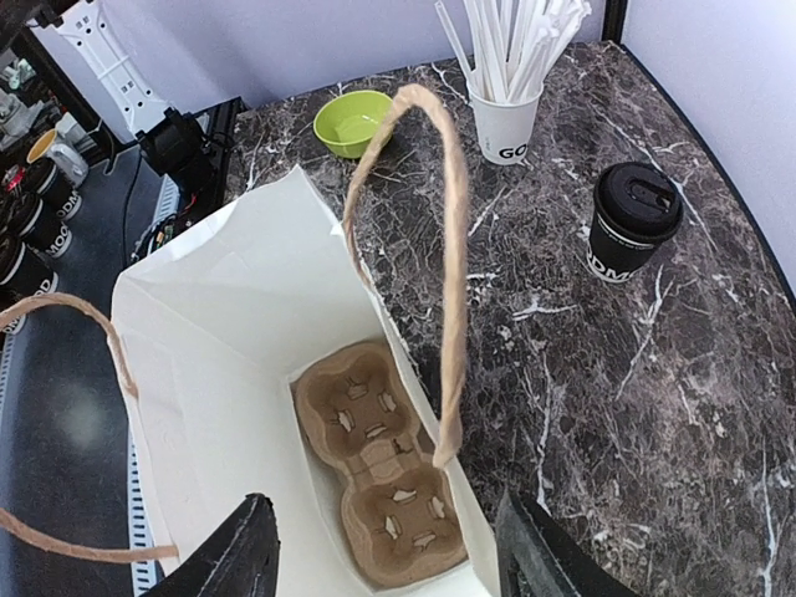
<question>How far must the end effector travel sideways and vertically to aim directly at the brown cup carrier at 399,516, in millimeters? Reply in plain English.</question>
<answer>To line the gripper up with the brown cup carrier at 399,516, it should move 11 mm right and 245 mm down.</answer>
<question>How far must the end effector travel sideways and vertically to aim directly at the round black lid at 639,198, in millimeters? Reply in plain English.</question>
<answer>To line the gripper up with the round black lid at 639,198, it should move 220 mm right and 29 mm up.</answer>
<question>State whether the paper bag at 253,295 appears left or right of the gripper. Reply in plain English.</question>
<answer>For alignment with the paper bag, the direction of travel is left.</answer>
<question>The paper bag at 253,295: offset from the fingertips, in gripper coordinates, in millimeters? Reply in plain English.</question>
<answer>In the end effector's own frame, reaching the paper bag at 253,295 takes a move of 89 mm left, 27 mm down and 183 mm forward.</answer>
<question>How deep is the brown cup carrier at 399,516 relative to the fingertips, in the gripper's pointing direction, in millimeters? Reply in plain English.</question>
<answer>The gripper's remaining advance to be level with the brown cup carrier at 399,516 is 173 mm.</answer>
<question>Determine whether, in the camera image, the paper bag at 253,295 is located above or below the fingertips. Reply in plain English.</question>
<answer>In the camera image, the paper bag at 253,295 is above the fingertips.</answer>
